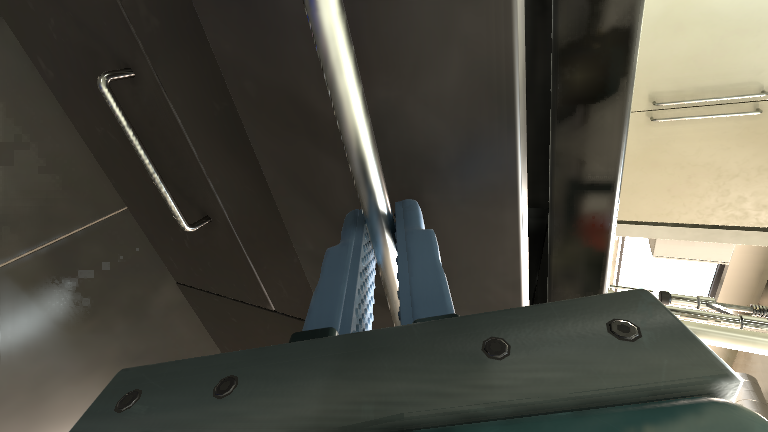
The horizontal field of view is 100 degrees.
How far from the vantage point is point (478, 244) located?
0.165 meters

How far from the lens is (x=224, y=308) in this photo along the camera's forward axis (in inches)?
27.27

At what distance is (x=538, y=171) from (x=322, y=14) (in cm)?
58.2

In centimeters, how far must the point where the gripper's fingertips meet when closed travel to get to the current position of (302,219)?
9.0

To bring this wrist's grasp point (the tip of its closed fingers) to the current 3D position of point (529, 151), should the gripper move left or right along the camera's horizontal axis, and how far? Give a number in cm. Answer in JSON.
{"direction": "right", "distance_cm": 26.1}

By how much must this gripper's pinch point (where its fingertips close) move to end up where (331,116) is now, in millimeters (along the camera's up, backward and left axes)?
(55, -15, 28)

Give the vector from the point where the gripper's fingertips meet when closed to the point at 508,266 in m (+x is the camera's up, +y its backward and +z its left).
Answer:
(-0.022, -0.011, -0.062)

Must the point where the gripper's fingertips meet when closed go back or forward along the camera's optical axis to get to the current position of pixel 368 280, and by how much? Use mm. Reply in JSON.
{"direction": "back", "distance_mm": 34}

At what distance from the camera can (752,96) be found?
124.8 cm

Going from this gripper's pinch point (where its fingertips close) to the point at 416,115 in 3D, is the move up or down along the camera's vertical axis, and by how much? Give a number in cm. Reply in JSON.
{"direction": "up", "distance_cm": 4.8}

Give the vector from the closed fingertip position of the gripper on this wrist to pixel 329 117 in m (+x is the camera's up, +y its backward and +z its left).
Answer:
(0.055, -0.016, 0.029)

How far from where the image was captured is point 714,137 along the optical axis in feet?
4.572

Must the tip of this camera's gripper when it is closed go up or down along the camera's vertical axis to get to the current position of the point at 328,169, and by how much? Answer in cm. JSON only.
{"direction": "up", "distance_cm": 3.0}

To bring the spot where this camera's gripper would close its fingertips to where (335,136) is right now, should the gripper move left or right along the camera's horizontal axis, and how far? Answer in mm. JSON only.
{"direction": "left", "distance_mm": 27}

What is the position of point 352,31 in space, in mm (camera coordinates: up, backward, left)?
(80, -140, 14)

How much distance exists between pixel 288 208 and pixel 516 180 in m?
0.149

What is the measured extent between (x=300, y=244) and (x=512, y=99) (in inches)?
6.79

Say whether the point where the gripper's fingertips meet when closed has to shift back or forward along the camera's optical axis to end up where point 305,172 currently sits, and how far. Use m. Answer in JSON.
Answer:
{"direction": "forward", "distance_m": 0.045}

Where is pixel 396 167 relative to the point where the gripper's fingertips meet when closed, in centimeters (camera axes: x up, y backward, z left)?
(2.8, -1.2, -0.6)

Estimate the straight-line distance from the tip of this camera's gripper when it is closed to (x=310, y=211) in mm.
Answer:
79
